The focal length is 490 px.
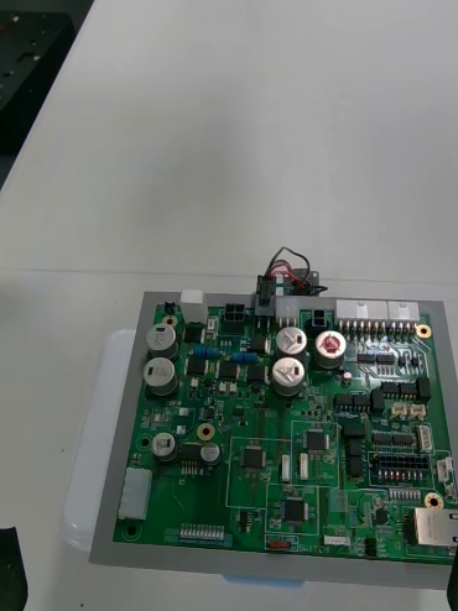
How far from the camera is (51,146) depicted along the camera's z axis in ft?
2.125

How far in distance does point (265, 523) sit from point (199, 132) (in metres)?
0.529

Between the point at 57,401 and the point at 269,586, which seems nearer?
the point at 269,586

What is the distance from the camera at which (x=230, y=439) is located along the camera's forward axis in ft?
0.865

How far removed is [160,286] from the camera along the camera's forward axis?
1.642 ft

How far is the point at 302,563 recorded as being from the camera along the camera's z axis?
22.9 centimetres

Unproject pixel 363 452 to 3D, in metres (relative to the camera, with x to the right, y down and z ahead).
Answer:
(0.071, 0.077, 0.254)

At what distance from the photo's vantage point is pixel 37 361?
1.505 feet

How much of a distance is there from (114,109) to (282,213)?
31.2cm

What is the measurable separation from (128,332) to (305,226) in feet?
0.867

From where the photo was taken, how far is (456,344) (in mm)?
440

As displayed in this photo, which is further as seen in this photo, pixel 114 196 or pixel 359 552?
pixel 114 196

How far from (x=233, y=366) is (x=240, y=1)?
2.619 ft

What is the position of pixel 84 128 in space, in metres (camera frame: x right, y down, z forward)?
(-0.196, -0.242, 0.666)

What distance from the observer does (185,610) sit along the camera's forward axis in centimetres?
34.5

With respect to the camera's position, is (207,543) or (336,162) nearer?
(207,543)

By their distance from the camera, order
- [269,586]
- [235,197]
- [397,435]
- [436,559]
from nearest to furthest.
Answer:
[436,559] → [397,435] → [269,586] → [235,197]

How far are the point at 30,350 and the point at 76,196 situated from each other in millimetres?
213

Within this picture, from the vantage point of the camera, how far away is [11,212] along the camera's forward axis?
0.580m

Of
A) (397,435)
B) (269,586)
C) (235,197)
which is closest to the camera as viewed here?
(397,435)

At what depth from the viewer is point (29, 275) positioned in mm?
522

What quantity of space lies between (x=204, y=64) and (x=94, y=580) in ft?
2.251

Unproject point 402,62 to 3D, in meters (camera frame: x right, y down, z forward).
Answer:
(0.258, -0.362, 0.712)
